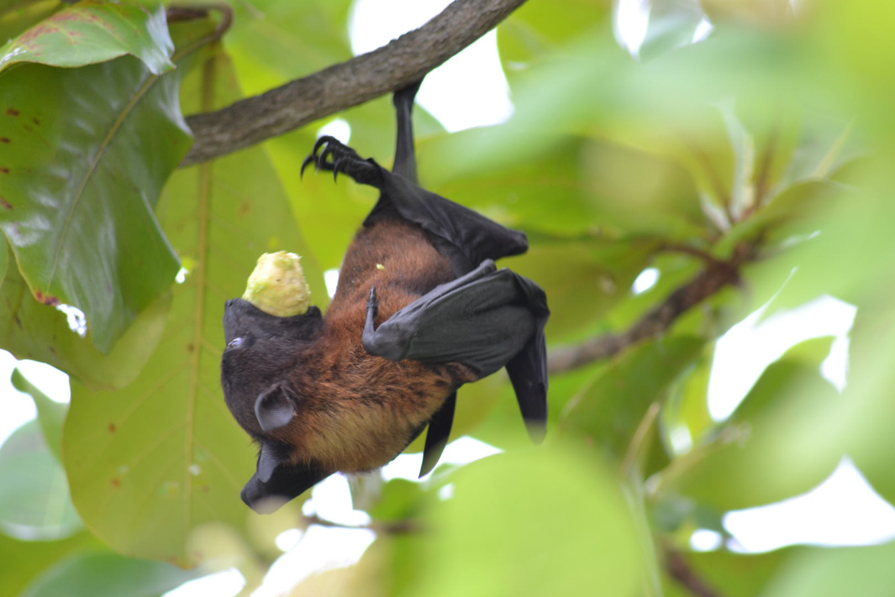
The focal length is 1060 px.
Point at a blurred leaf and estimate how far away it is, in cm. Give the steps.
Position in the image: (178, 390)
Opposite edges: (135, 551), (228, 61)
Size in the image = √((228 - 135)² + (551 - 61)²) = 499 px
Physical size ≈ 32.2 cm
Depth = focal length × physical size / size in the image = 1060 × 32.2 / 499 = 68.4 cm
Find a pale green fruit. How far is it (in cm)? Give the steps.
Position in the image: (278, 286)
Opposite edges: (261, 256), (296, 314)
Size in the image = √((296 - 261)² + (314 - 256)²) = 68 px
Physical size ≈ 3.5 cm
Depth = focal length × physical size / size in the image = 1060 × 3.5 / 68 = 54.6 cm
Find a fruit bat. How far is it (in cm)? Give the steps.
Position in the image: (386, 334)
Opposite edges: (242, 498), (489, 219)
Size in the image = √((489 - 242)² + (498 - 219)²) = 373 px
Physical size ≈ 19.5 cm
Depth = focal length × physical size / size in the image = 1060 × 19.5 / 373 = 55.4 cm
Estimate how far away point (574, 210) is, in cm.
79.2
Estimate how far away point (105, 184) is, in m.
0.55
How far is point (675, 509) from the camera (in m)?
0.83
